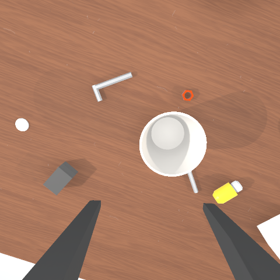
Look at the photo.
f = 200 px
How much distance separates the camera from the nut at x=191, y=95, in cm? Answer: approx. 31.1 cm
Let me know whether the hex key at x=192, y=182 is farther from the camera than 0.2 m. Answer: yes
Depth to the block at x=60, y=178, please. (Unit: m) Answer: approx. 0.331 m
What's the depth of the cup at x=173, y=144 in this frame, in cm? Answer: approx. 33.3 cm
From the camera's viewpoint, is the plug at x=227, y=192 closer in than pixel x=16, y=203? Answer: yes
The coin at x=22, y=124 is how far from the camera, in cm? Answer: approx. 34.0 cm
